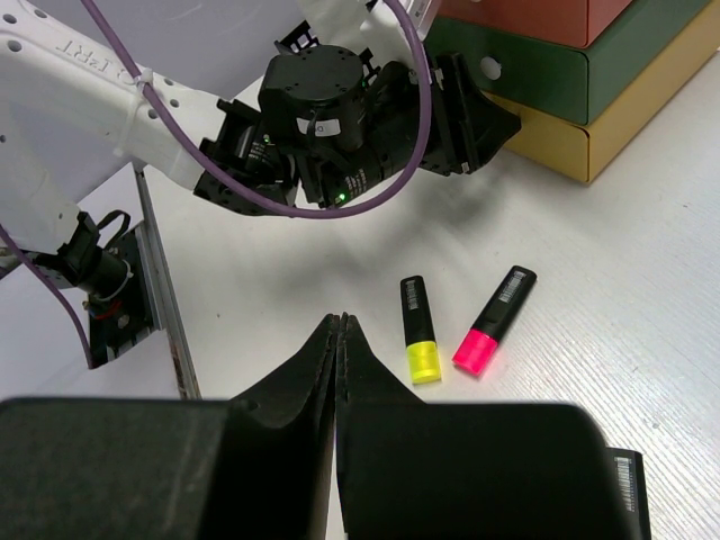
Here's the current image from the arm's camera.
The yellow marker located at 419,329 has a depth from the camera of 39.9 cm.
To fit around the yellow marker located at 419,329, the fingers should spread 2.6 cm.
